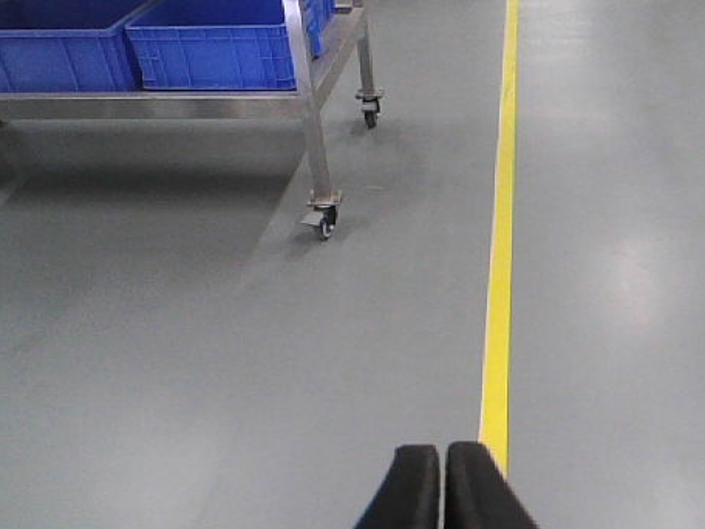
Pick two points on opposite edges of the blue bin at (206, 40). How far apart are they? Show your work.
Actual size ≈ 41.4 cm
Opposite edges: (130, 40), (288, 40)
Apparent size = 288 − 130 = 158 px
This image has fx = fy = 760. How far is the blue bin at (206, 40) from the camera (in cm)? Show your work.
Depth = focal length × actual size ÷ apparent size = 760 × 41.4 ÷ 158 = 199.1 cm
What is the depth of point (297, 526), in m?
1.345
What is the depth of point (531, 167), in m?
2.397
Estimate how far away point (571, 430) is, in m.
1.495
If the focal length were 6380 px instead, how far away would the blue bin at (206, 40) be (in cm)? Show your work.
Depth = focal length × actual size ÷ apparent size = 6380 × 41.4 ÷ 158 = 1671.7 cm
